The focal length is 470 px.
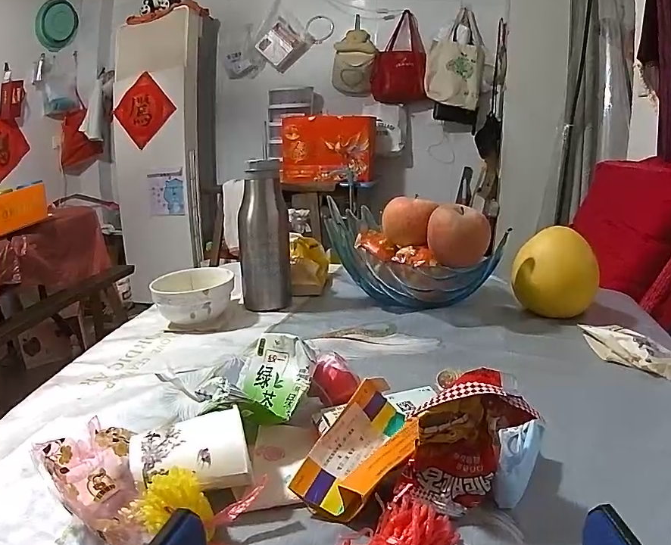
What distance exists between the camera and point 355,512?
0.245 meters

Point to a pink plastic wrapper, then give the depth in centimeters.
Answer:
[88, 475], 24.3 centimeters

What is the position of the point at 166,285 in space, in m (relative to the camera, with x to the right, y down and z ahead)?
(-0.232, 0.010, 0.615)

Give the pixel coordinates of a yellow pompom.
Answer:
(172, 498)

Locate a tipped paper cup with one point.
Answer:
[195, 449]

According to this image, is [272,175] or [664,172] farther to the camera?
[664,172]

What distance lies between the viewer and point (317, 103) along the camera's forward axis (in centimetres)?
245.9

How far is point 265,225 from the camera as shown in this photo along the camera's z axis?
61.4cm

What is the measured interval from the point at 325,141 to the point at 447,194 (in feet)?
2.405

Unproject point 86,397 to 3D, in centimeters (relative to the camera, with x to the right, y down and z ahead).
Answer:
(-25.0, 10.7, 40.3)

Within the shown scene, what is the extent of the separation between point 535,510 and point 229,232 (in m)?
2.144

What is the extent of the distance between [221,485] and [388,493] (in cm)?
10.2

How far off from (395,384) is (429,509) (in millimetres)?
201

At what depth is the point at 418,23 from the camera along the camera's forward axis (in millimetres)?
2224

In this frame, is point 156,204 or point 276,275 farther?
point 156,204

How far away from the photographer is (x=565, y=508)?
252 mm

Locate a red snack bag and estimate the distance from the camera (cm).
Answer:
(467,449), 24.4 cm

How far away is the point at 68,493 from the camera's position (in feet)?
0.749

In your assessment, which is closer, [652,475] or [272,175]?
[652,475]

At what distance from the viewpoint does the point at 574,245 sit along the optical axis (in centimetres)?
56.6

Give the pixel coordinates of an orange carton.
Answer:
(357, 464)

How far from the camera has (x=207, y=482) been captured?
0.832 ft

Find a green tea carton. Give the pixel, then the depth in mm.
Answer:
[274,384], 346 mm
